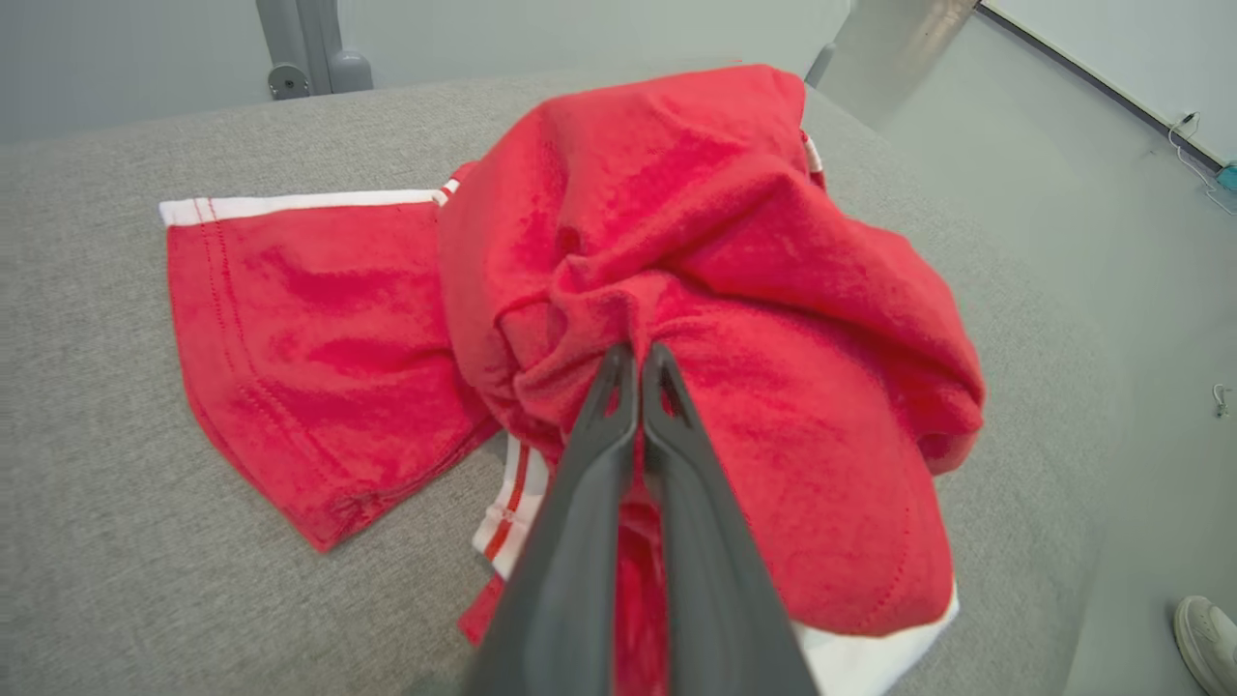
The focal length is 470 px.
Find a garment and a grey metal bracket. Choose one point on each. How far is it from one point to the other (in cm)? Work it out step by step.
Garment: at (642, 225), depth ≈ 11.8 cm
Grey metal bracket: at (306, 59), depth ≈ 48.1 cm
Offset in the image plane ≈ 42.5 cm
Depth offset = 48.1 − 11.8 = 36.3 cm
Distance = √(offset in the image plane² + depth offset²) = √(42.5² + 36.3²) = 55.9 cm
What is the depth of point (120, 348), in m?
0.149
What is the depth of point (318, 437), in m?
0.139
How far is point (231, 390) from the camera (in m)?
0.140
